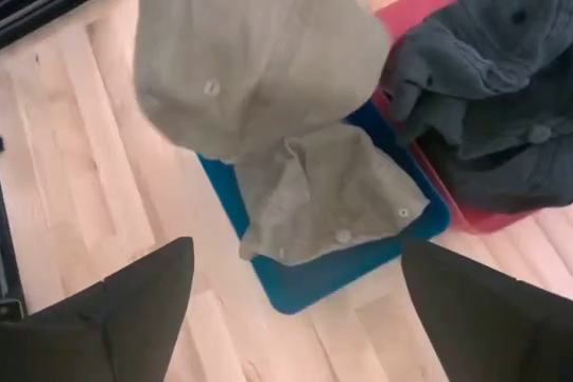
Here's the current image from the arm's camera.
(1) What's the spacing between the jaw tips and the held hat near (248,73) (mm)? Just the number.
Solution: 114
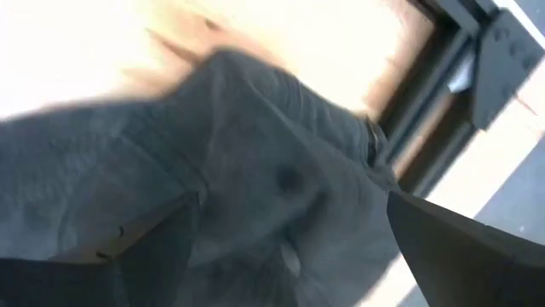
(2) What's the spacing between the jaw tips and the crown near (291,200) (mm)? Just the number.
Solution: 72
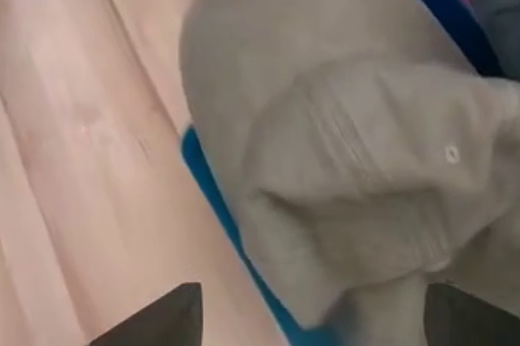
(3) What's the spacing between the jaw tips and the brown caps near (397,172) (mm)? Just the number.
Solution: 118
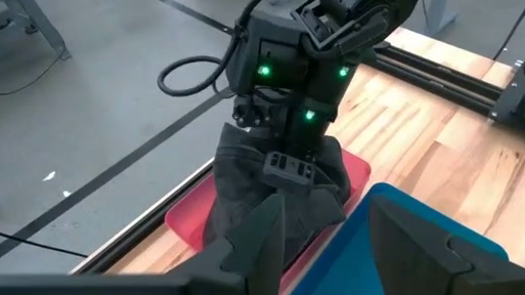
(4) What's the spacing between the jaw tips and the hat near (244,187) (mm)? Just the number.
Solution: 317
